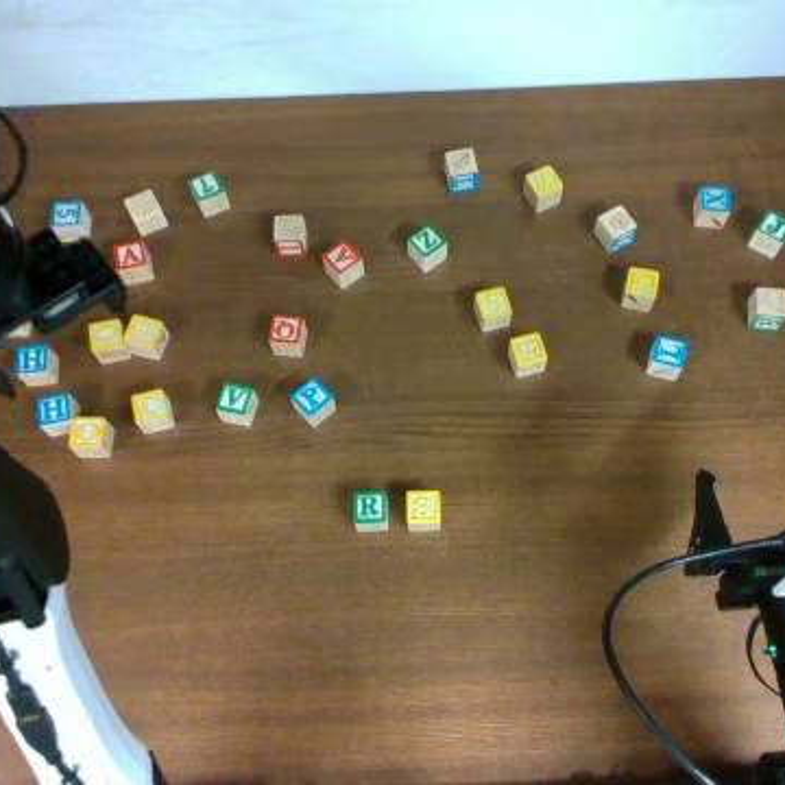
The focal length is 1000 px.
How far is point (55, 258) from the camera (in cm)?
74.5
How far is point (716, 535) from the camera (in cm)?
71.4
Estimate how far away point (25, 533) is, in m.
0.524
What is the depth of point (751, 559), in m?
0.703
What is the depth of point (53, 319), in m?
0.737
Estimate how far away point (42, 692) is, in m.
0.593
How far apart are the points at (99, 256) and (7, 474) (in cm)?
29.1
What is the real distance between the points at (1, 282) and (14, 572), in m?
0.241
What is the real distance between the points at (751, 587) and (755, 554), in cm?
2.4
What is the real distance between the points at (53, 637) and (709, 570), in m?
0.452
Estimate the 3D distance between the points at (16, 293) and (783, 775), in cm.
62.3
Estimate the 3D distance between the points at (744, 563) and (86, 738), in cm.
45.4
